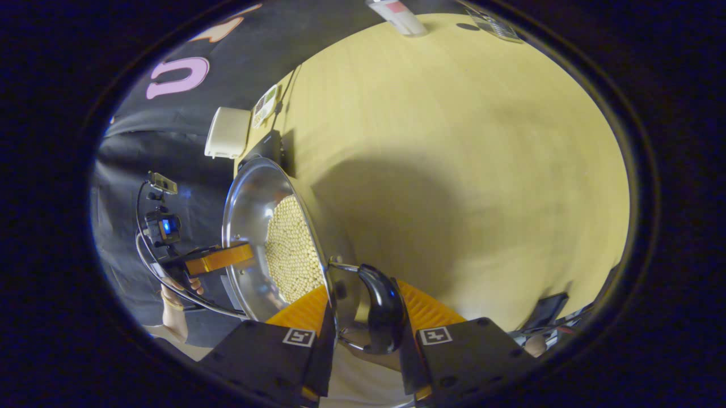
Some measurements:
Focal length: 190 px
Work out how far the surface at (x=261, y=297) is from the camera's viewpoint. -> 25.0 centimeters.
Work out how far the pot near (x=252, y=210) is from the camera's viewpoint. -> 26.7 centimeters.
Work out how far the cooktop near (x=269, y=148) is from the camera's viewpoint. -> 33.4 centimeters.
Work out how far the surface at (x=355, y=197) is from the camera's viewpoint. -> 27.3 centimeters.
Work out how far the surface at (x=391, y=92) is from the camera's viewpoint. -> 22.4 centimeters.
Work out how far the surface at (x=279, y=219) is from the camera's viewpoint. -> 25.3 centimeters.
The surface at (x=396, y=317): less than 22 centimeters from camera? -> Yes.
Calculate the distance from the pot near (x=252, y=210) to the cooktop near (x=269, y=148). -> 16.4 centimeters.
